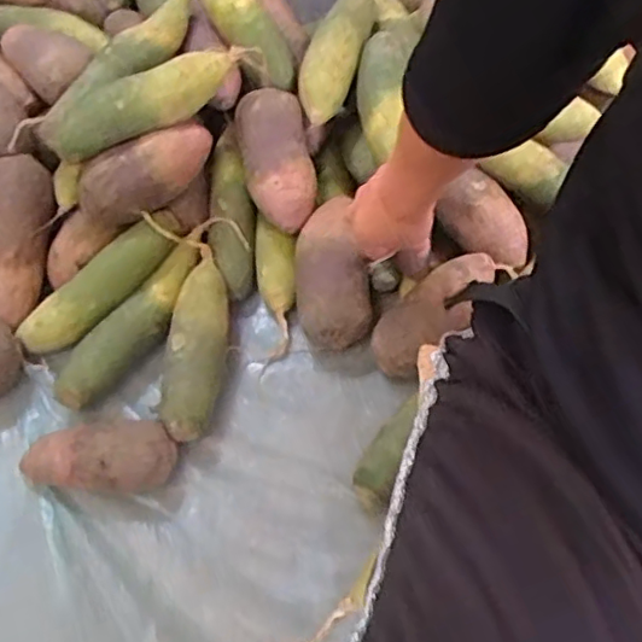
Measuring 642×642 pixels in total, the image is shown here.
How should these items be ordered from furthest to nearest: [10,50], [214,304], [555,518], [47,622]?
1. [10,50]
2. [214,304]
3. [47,622]
4. [555,518]

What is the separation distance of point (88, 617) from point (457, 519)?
0.438 metres

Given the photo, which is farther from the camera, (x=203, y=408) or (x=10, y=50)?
(x=10, y=50)

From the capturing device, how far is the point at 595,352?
0.984 feet

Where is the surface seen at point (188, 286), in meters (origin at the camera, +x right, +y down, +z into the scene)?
(-0.136, -0.035, 0.712)

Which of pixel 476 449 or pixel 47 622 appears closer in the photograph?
pixel 476 449

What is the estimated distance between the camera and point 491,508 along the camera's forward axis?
29.6 centimetres

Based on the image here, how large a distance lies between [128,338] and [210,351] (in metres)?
0.107

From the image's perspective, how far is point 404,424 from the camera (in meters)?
0.630

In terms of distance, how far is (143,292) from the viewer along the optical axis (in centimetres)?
71.3

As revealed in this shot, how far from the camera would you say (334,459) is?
26.85 inches

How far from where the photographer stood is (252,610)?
0.605 m

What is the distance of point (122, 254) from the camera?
2.314ft

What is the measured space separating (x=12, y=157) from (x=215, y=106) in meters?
0.223

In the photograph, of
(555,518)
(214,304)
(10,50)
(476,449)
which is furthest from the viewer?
(10,50)

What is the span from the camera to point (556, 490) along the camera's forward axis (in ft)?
0.955

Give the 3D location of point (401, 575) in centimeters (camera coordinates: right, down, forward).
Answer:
(3.2, 10.2, 28.6)

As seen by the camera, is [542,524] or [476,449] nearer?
[542,524]

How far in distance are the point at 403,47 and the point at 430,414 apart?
1.751 feet

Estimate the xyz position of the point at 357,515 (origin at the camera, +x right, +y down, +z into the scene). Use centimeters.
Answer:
(3.4, 17.9, 65.1)

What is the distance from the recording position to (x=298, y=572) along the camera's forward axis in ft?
2.047

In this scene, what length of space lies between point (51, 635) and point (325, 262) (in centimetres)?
41.8

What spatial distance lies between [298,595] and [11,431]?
32.3 cm
